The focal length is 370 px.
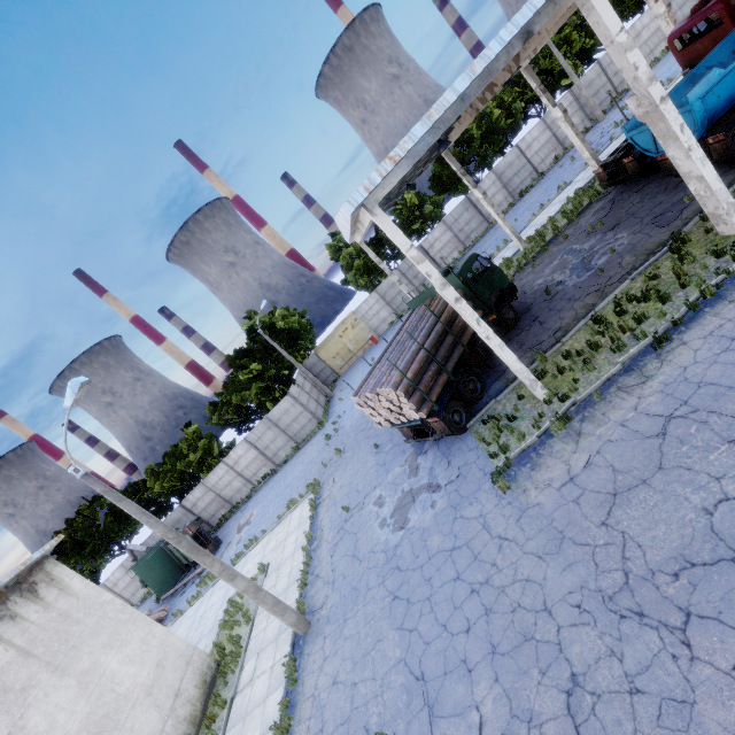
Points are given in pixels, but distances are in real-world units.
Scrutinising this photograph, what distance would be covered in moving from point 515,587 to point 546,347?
8456 millimetres

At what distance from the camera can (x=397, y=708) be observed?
26.2ft

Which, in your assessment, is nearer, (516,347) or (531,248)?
(516,347)

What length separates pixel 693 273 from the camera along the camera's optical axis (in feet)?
34.7

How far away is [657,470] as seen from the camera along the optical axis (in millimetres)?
7434

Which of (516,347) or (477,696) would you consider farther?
(516,347)

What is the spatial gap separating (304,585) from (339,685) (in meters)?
4.95

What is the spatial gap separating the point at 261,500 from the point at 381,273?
25.2 metres

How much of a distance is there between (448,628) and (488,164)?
37727mm

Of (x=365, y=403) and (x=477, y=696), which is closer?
(x=477, y=696)

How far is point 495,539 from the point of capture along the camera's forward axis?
9211mm

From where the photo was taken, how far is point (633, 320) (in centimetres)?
1106

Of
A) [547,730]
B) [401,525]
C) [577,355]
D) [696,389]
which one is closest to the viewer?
[547,730]

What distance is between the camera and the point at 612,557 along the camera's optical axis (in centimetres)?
692

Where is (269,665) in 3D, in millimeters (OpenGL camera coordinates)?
(-3338, -10130, -12492)

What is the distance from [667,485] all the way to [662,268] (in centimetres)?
809

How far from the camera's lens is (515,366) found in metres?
11.0

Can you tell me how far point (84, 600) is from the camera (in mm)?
13141

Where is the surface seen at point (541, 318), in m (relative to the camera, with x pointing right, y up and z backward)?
(7.26, 2.04, -15.33)

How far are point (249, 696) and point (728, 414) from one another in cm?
1558

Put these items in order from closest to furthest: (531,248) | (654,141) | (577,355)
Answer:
(577,355) → (654,141) → (531,248)

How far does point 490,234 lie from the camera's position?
1288 inches

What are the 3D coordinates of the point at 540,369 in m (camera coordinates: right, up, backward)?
(6.06, -0.06, -12.88)
